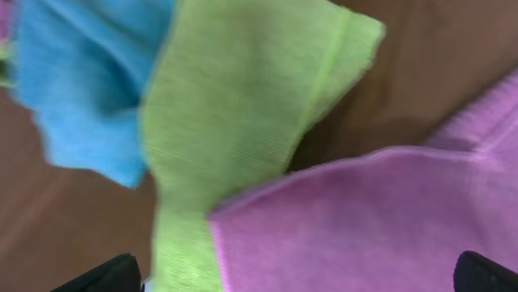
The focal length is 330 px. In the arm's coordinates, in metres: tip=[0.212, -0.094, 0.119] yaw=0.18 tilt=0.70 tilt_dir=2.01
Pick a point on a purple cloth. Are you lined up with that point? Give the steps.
Purple cloth: at (340, 243)
Where the gripper would land if it went straight down: (331, 257)
Gap right in the image: about 0.007 m
Gap up in the image: about 0.009 m
Image right, in the arm's axes = (cos(yaw), sin(yaw)) = (cos(0.18), sin(0.18)) = (0.984, 0.179)
Image up, in the arm's axes = (-sin(yaw), cos(yaw)) = (-0.179, 0.984)
Move = gap right * image right + gap up * image up = 0.007 * (0.984, 0.179) + 0.009 * (-0.179, 0.984) = (0.005, 0.010) m
New position = tip + move = (0.212, -0.094) + (0.005, 0.010) = (0.217, -0.084) m
Distance to move = sqrt(0.005^2 + 0.010^2) = 0.011 m
Lined up (within 0.02 m)? 0.011 < 0.02, so yes
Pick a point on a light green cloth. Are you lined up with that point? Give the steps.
Light green cloth: at (269, 51)
Where the gripper would land if it went straight down: (331, 257)
Gap right in the image: about -0.033 m
Gap up in the image: about 0.128 m
Image right, in the arm's axes = (cos(yaw), sin(yaw)) = (cos(0.18), sin(0.18)) = (0.984, 0.179)
Image up, in the arm's axes = (-sin(yaw), cos(yaw)) = (-0.179, 0.984)
Move = gap right * image right + gap up * image up = -0.033 * (0.984, 0.179) + 0.128 * (-0.179, 0.984) = (-0.055, 0.120) m
New position = tip + move = (0.212, -0.094) + (-0.055, 0.120) = (0.157, 0.026) m
Distance to move = sqrt((-0.055)^2 + 0.120^2) = 0.132 m
Lined up (within 0.02 m)? 0.132 >= 0.02, so no
